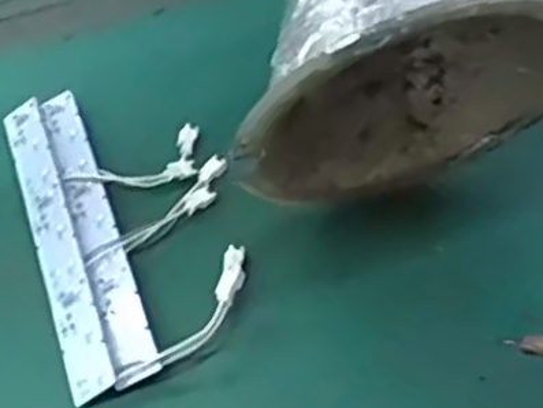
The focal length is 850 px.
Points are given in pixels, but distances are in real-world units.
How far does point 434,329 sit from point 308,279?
69mm

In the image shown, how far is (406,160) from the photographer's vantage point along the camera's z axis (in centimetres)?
47.4

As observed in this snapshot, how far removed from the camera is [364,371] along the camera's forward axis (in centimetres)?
42.4

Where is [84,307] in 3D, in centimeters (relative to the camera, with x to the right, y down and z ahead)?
(-9.4, 5.2, 42.7)

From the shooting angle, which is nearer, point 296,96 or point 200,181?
point 296,96

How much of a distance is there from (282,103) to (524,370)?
0.181 meters

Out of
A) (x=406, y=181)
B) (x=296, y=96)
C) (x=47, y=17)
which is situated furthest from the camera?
(x=47, y=17)

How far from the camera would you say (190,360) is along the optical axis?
16.54 inches

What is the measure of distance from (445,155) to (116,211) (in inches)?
7.25

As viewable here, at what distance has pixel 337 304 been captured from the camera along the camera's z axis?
440mm

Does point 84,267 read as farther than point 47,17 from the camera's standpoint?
No

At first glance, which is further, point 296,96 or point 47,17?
point 47,17

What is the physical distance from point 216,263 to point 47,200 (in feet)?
0.336

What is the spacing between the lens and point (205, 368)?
42.0cm

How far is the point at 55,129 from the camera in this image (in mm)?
497

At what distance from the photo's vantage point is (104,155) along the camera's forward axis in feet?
1.666

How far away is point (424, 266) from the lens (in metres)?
0.454

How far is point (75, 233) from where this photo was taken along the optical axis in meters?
0.454

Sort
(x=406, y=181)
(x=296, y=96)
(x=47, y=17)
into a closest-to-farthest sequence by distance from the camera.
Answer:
(x=296, y=96), (x=406, y=181), (x=47, y=17)

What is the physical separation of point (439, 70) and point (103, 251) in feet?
0.670

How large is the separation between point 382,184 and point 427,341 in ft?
0.302

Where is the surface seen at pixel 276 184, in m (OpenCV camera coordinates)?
(0.003, -0.010, 0.429)

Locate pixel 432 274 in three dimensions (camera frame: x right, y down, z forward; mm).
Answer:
(85, 37, 449)
